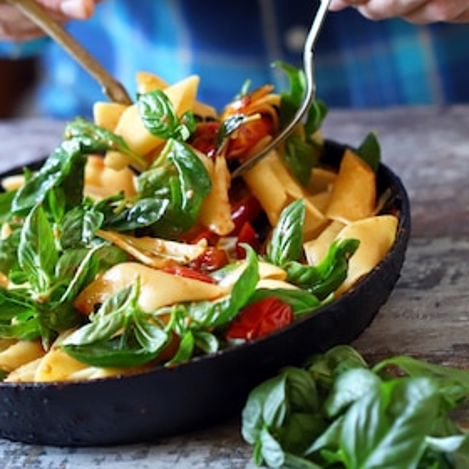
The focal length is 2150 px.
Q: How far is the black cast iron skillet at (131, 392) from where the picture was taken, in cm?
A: 90.5
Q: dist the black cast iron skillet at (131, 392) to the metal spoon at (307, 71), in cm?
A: 20.3
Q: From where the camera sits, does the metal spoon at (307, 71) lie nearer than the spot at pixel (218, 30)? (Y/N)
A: Y
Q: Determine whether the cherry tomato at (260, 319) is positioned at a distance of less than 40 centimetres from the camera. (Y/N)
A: N
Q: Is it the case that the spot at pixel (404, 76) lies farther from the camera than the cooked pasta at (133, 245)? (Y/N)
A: Y
